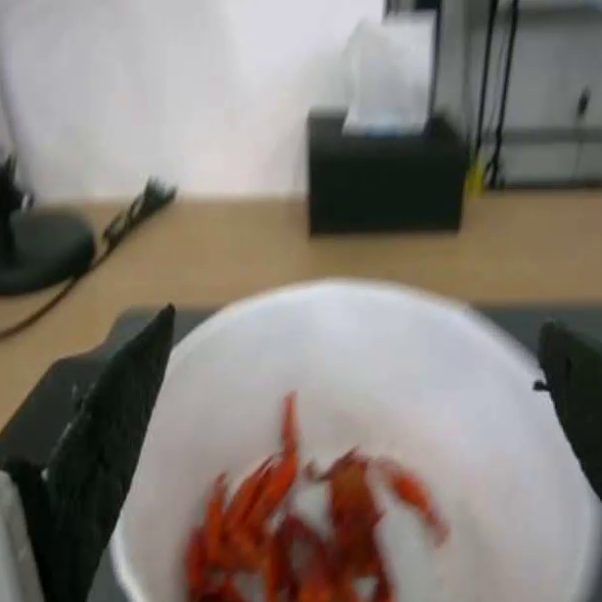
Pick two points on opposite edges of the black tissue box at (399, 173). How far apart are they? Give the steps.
Physical size ≈ 19.5 cm
Edges: (308, 173), (466, 173)
Size in pixels = 466 − 308 = 158 px
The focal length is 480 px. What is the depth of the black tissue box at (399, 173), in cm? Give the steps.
Depth = focal length × physical size / size in pixels = 480 × 19.5 / 158 = 59.2 cm
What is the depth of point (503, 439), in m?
0.282
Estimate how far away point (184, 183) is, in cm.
71.3
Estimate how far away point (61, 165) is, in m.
0.696
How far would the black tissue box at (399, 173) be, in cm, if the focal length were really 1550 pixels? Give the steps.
Depth = focal length × physical size / size in pixels = 1550 × 19.5 / 158 = 191.3 cm
